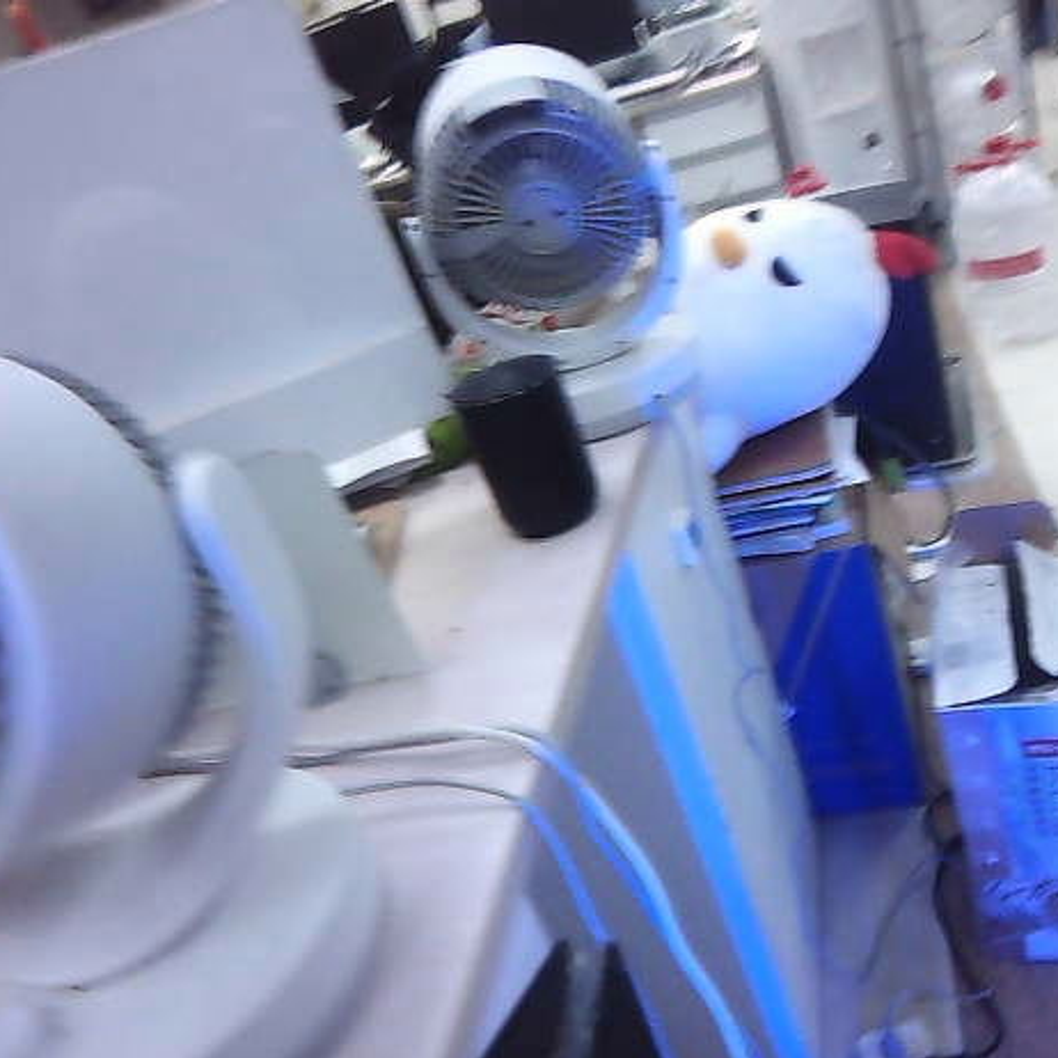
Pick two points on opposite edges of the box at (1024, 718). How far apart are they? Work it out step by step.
Actual span ≈ 54.2 cm
Endpoints: (997, 506), (1055, 960)
Span in pixels = √((1055 − 997)² + (960 − 506)²) = 458 px
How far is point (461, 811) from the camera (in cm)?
55.0
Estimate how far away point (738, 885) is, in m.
1.034
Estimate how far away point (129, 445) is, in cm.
39.6
